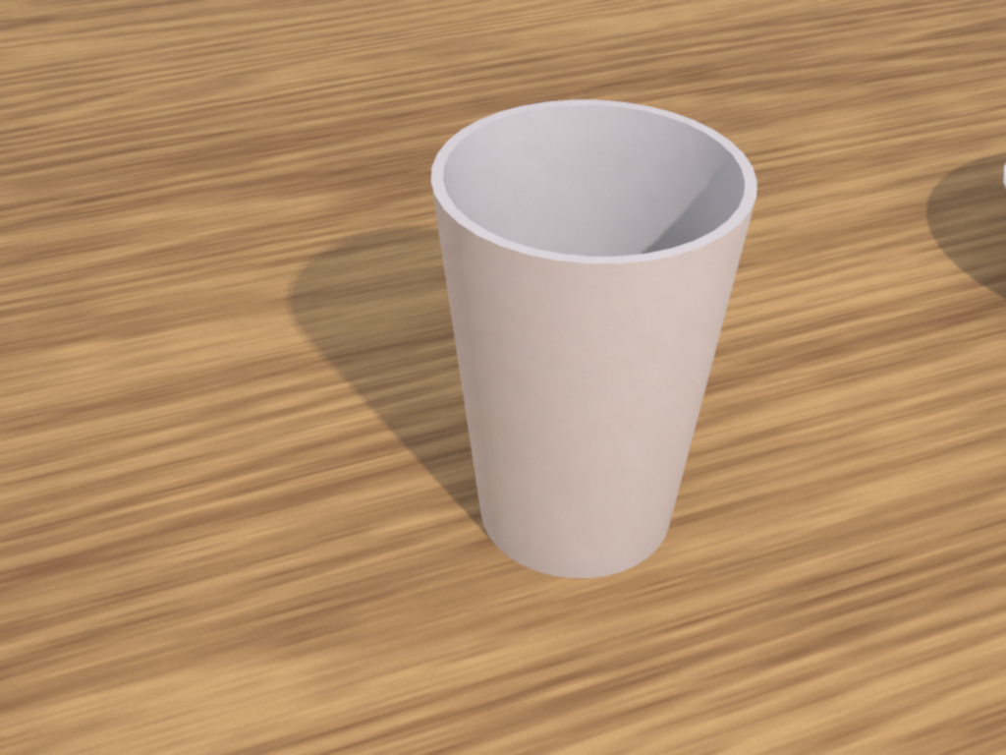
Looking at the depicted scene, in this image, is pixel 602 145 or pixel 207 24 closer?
pixel 602 145

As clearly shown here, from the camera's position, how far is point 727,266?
0.337 meters

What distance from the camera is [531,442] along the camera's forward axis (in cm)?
36.2

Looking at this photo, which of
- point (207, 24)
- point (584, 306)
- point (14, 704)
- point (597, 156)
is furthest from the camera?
point (207, 24)

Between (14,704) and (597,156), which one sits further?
(597,156)

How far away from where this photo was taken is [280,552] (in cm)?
40.3

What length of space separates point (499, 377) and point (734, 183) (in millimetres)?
78

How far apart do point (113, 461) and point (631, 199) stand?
7.11 inches

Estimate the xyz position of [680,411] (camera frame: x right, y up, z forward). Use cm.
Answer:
(4.6, -0.9, 36.3)

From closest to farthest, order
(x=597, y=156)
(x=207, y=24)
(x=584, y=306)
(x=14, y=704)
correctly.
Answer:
(x=584, y=306) → (x=14, y=704) → (x=597, y=156) → (x=207, y=24)

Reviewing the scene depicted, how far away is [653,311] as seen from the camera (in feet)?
1.078

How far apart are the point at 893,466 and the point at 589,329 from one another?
15.1 centimetres

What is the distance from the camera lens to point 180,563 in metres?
0.399

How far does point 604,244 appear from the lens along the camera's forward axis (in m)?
0.398

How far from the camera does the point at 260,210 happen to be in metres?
0.552

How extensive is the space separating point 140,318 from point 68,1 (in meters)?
0.293

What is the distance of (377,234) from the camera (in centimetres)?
53.9

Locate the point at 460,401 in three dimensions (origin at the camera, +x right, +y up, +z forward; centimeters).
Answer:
(-1.4, -0.8, 45.9)

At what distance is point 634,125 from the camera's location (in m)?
0.378

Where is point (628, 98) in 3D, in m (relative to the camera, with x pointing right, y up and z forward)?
(0.057, 0.127, 0.631)

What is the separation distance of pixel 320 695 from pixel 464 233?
0.127 metres

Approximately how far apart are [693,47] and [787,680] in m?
0.390
